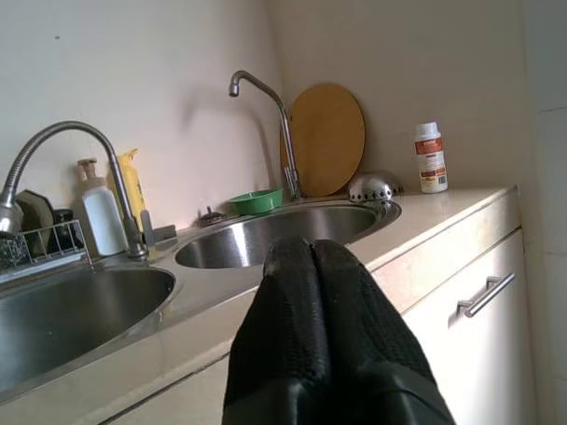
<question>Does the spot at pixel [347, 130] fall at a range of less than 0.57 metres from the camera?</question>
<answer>No.</answer>
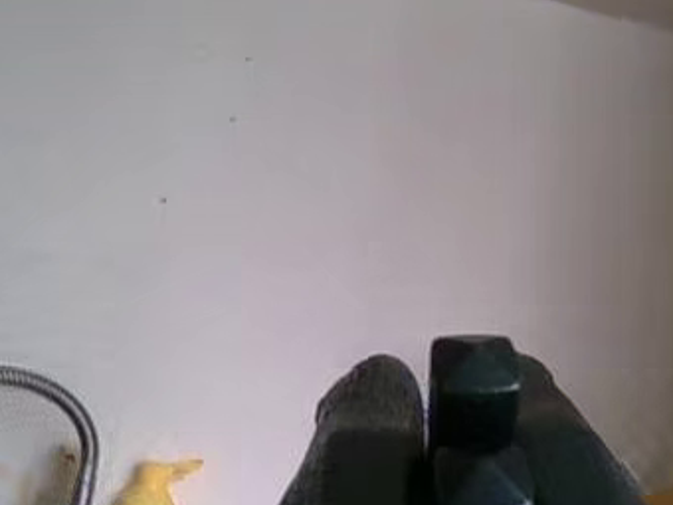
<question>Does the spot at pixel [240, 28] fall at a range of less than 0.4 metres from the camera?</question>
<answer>No.</answer>
